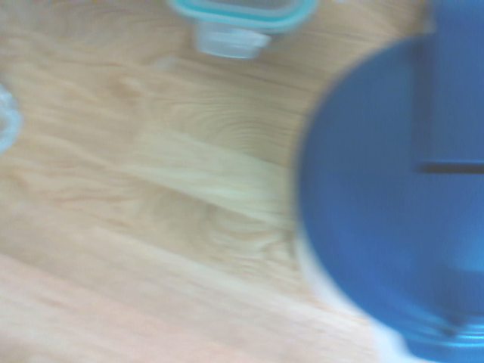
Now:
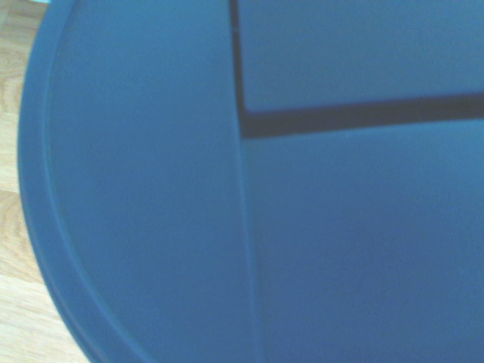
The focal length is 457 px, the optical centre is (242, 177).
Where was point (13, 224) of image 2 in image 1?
[164, 210]
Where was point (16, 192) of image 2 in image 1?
[167, 187]
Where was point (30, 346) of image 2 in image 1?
[170, 301]
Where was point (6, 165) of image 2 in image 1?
[162, 166]
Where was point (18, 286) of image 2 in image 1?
[164, 255]
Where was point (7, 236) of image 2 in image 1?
[159, 218]
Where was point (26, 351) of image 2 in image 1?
[166, 303]
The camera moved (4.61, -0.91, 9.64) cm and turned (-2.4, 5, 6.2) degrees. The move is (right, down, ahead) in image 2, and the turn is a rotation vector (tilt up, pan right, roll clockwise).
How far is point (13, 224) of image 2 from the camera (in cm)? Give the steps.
In image 1: (164, 210)
Lens distortion: small
Corrected for the turn = (164, 210) rotated by (2.4, -5, -6.2) degrees = (126, 202)
Parallax in x = 126 - 13 = 113 px
Pixels from centre = 126 - 242 = -116 px
Depth = (focal length · move right - pixels from centre · move ahead) / parallax = (457 · 4.61 - (-116) · 9.64) / 113 = (2106.77 - (-1118.24)) / 113 = 3225.01 / 113 = 28.5 cm
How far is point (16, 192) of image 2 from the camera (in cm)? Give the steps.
In image 1: (167, 187)
Lens distortion: small
Corrected for the turn = (167, 187) rotated by (2.4, -5, -6.2) degrees = (126, 178)
Parallax in x = 126 - 16 = 110 px
Pixels from centre = 126 - 242 = -116 px
Depth = (focal length · move right - pixels from centre · move ahead) / parallax = (457 · 4.61 - (-116) · 9.64) / 110 = (2106.77 - (-1118.24)) / 110 = 3225.01 / 110 = 29.3 cm
